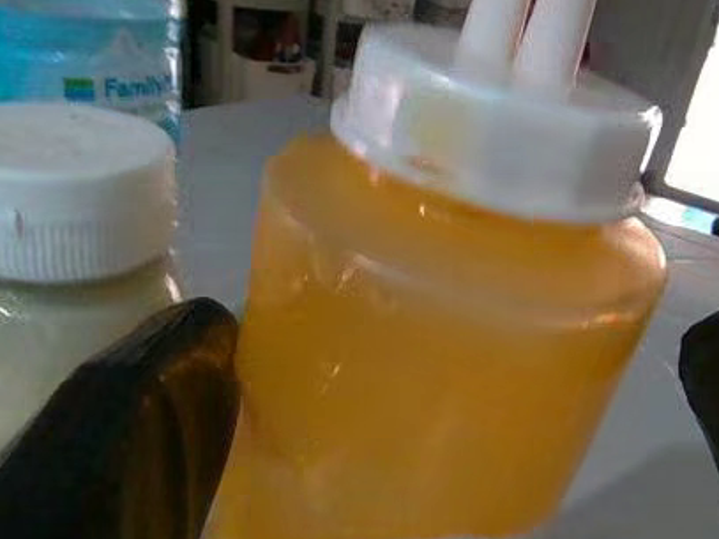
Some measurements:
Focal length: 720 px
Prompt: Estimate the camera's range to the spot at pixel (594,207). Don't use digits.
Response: seventy-six millimetres

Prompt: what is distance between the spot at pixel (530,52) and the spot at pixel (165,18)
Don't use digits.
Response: one hundred fifty-three millimetres

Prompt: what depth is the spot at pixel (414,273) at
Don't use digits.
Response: seventy-five millimetres

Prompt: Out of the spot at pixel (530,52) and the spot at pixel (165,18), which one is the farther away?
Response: the spot at pixel (165,18)

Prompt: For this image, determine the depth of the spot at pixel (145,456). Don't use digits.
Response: sixty-nine millimetres

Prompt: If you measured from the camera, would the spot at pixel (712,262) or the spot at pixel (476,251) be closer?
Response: the spot at pixel (476,251)

